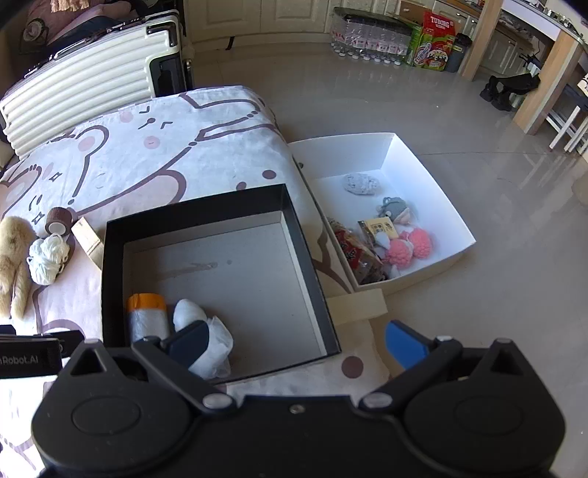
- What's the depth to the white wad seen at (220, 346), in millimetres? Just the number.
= 212
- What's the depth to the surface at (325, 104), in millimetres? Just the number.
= 812
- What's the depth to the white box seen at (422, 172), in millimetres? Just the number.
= 514
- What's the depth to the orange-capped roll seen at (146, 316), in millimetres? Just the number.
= 226
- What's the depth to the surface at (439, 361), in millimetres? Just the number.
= 71
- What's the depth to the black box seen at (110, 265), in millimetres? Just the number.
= 226
